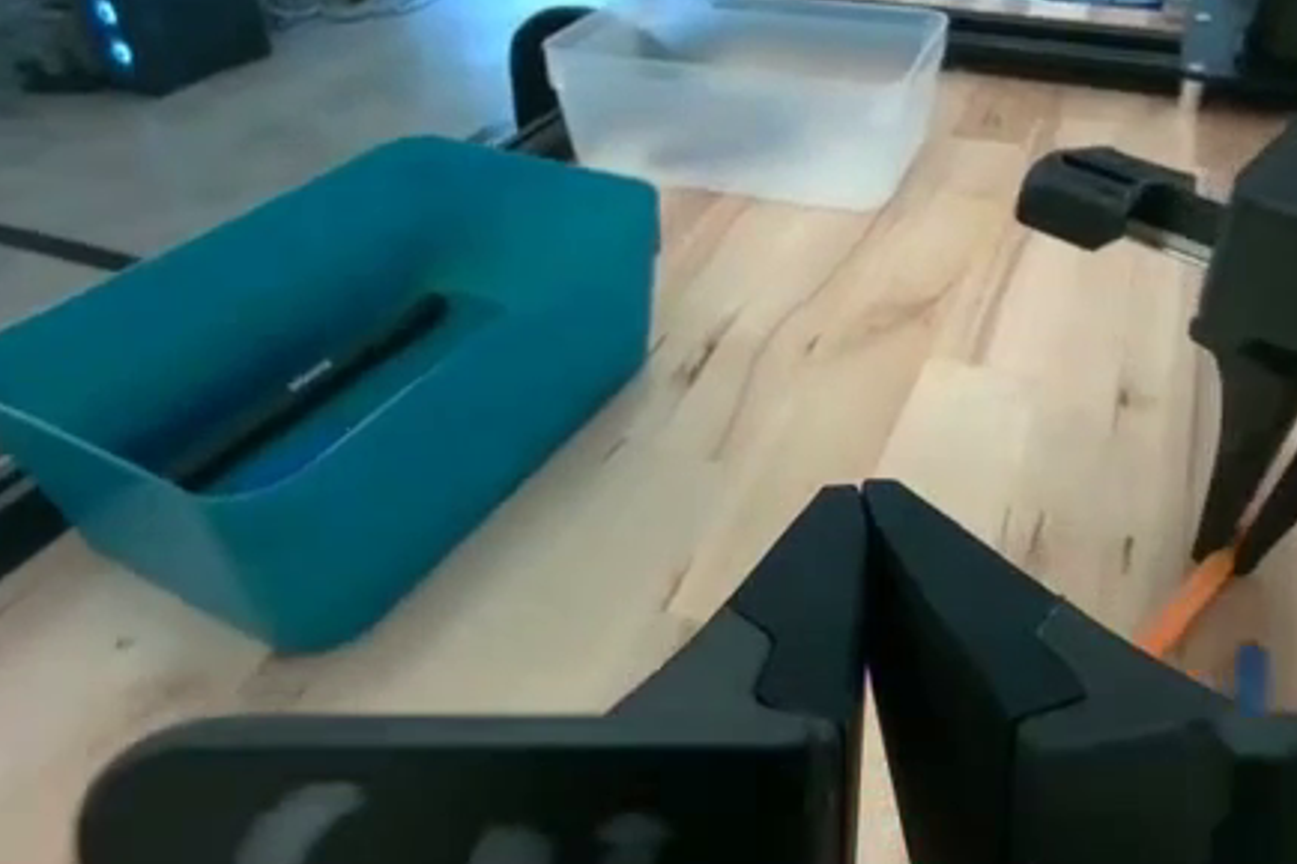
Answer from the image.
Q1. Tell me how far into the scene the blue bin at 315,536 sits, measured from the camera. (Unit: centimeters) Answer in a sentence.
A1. The blue bin at 315,536 has a depth from the camera of 23.7 cm.

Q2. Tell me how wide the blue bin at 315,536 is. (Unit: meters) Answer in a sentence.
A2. Width-wise, the blue bin at 315,536 comes in at 0.190 m.

